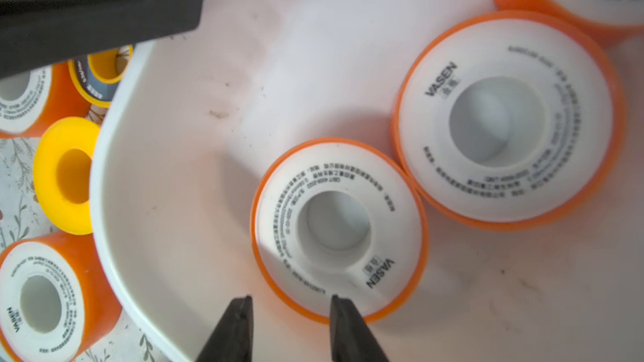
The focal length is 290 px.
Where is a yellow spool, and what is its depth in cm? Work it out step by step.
Location: (62, 162)
Edges: (60, 228), (68, 117)
Span in the image = sqrt((68 - 60)^2 + (228 - 117)^2) = 111 px
Physical span ≈ 5.6 cm
Distance = focal length * physical span / span in the image = 290 * 5.6 / 111 = 14.6 cm
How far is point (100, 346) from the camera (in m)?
0.182
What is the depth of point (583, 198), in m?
0.098
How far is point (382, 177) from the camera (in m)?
0.113
